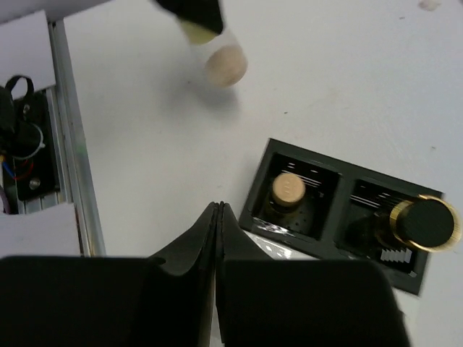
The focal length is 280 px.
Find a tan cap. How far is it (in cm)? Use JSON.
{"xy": [288, 188], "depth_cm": 25.8}
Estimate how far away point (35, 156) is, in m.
0.49
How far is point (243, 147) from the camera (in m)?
0.46
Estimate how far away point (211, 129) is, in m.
0.48
